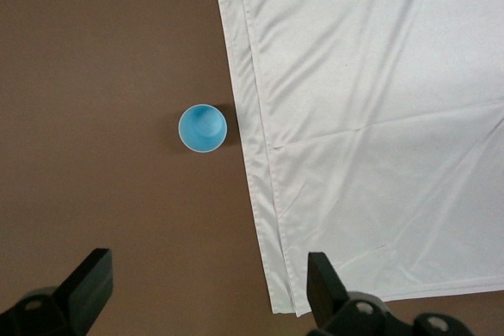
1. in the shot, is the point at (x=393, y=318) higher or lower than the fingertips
lower
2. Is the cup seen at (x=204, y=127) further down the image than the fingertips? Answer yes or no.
no
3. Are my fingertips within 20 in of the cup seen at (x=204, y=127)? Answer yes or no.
yes
